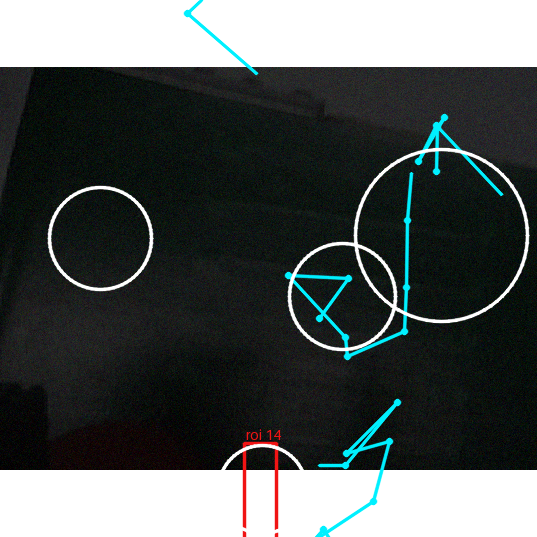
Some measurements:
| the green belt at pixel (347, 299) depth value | 22.2 centimetres |
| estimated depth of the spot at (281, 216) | 22.3 centimetres |
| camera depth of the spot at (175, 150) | 22.3 centimetres |
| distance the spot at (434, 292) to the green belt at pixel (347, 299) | 2.4 centimetres |
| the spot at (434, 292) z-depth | 22.4 centimetres |
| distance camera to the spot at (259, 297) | 22.1 centimetres |
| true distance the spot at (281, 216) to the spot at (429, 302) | 4.6 centimetres |
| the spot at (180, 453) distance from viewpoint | 14.4 centimetres |
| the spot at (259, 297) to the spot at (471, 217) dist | 6.3 centimetres |
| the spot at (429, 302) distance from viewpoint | 22.3 centimetres |
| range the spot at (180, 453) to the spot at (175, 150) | 10.1 centimetres |
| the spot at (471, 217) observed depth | 22.6 centimetres |
